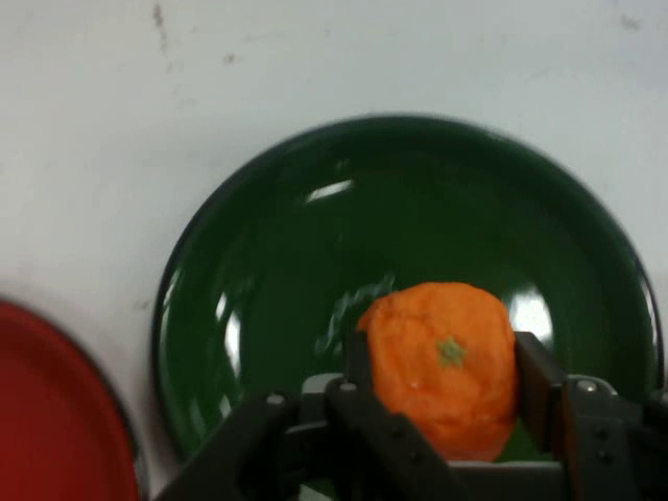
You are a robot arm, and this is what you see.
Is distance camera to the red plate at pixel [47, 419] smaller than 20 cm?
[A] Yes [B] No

B

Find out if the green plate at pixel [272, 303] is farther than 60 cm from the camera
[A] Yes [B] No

B

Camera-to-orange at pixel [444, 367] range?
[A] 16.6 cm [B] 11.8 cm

A

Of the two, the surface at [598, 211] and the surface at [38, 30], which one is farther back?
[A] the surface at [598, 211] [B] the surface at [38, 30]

B

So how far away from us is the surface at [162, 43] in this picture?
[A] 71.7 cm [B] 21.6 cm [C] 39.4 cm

C

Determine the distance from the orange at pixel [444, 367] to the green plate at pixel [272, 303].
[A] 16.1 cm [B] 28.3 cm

A

